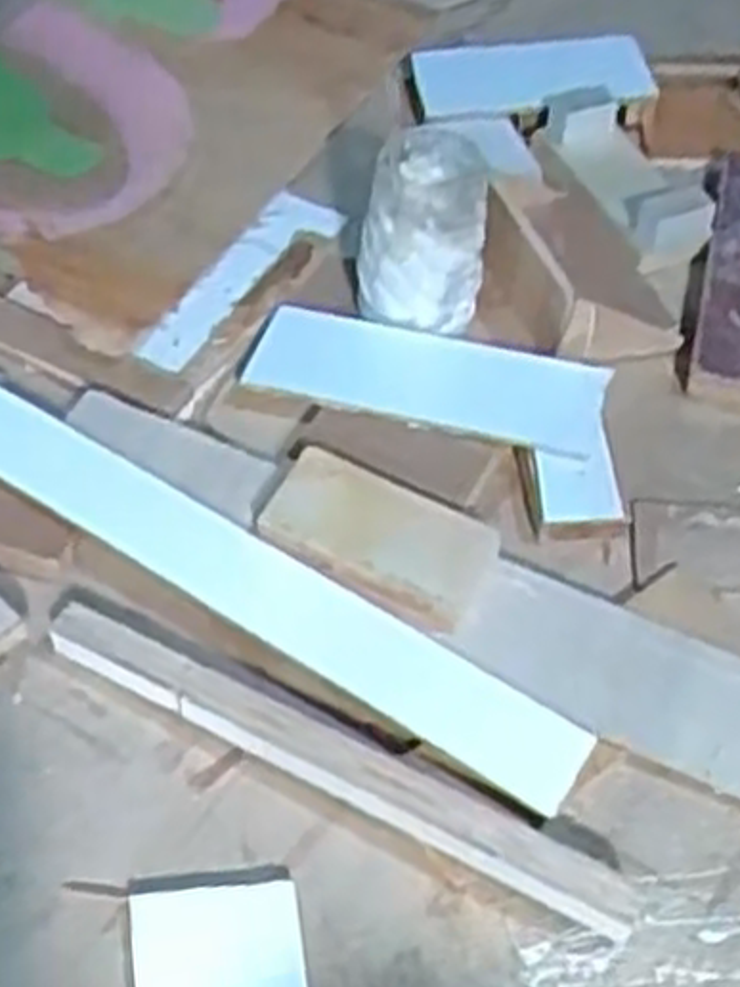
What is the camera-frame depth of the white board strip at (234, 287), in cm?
76.9
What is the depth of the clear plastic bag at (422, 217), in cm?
71.7
